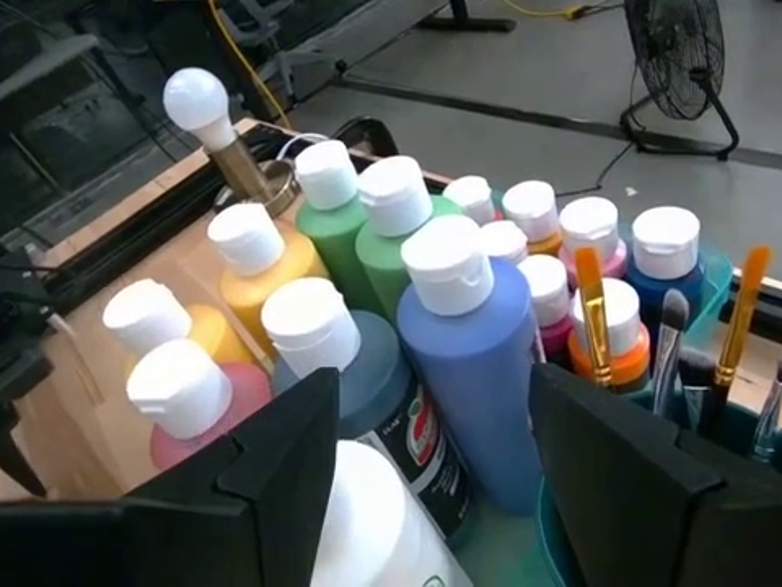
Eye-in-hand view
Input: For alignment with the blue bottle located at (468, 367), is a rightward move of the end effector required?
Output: Yes
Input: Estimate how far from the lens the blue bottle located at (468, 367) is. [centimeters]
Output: About 18.1 cm
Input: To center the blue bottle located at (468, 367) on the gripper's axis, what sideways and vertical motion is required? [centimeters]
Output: 1.5 cm to the right / 3.2 cm down
